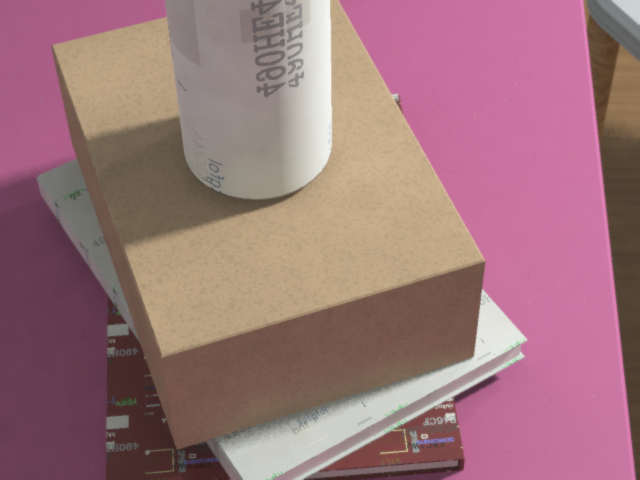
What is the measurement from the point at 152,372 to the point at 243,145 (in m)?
0.117

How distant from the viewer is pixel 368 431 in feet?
2.076

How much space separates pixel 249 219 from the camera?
61.0 centimetres

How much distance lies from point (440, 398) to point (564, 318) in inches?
3.34

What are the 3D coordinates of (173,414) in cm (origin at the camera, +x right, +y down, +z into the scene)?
(-6.2, 7.4, 59.7)

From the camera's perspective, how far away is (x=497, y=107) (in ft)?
2.584

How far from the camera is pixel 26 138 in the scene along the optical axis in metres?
0.777

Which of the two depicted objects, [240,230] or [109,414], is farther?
[109,414]

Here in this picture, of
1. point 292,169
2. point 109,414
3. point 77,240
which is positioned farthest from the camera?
point 77,240

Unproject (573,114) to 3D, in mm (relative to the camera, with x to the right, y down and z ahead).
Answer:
(141, -70, 783)

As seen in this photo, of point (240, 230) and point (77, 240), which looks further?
point (77, 240)

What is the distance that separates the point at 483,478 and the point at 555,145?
0.214 m

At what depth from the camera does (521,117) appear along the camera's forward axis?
2.567 feet

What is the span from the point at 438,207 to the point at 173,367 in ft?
0.444

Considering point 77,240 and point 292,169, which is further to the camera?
point 77,240

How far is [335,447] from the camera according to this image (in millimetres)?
626

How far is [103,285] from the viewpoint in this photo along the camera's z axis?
2.273 feet

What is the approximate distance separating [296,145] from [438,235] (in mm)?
72

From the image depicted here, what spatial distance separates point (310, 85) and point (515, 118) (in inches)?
9.30

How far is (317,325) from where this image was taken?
1.922ft

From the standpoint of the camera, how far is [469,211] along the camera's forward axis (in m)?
0.739

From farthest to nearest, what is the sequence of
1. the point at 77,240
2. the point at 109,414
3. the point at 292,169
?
the point at 77,240 → the point at 109,414 → the point at 292,169

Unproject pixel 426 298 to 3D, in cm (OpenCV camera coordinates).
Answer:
(4.5, 2.5, 59.9)
